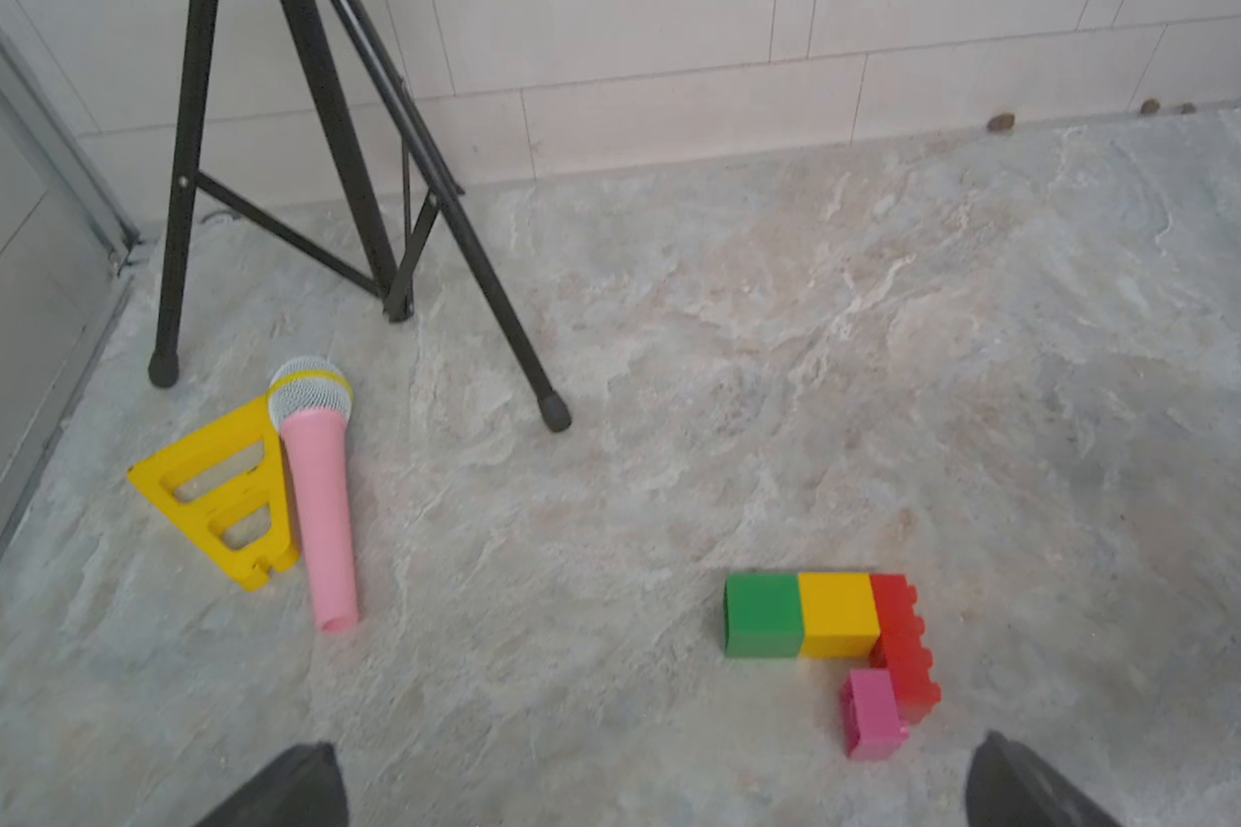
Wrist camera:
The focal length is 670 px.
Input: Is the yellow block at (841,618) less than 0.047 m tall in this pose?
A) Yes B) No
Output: A) Yes
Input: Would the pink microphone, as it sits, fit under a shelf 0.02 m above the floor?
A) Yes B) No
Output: B) No
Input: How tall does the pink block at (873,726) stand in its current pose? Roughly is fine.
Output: 0.03 m.
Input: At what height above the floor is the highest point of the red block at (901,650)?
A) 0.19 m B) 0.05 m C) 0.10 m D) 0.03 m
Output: D) 0.03 m
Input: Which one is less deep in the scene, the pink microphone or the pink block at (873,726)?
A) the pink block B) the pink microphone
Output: A) the pink block
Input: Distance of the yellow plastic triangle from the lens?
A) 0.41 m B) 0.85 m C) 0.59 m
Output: A) 0.41 m
